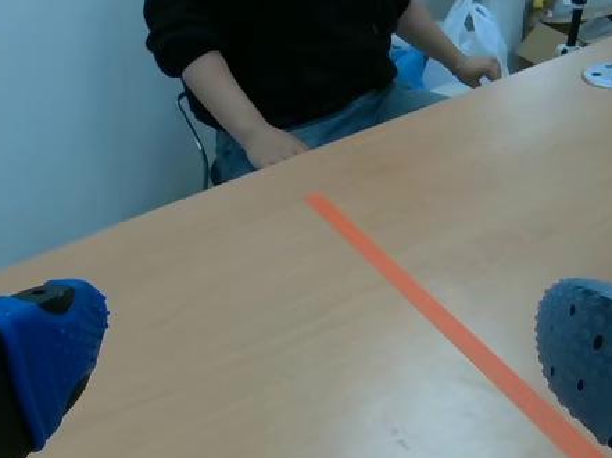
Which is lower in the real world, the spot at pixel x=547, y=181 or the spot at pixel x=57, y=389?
The spot at pixel x=547, y=181.
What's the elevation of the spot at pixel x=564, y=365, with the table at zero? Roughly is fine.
About 26 cm.
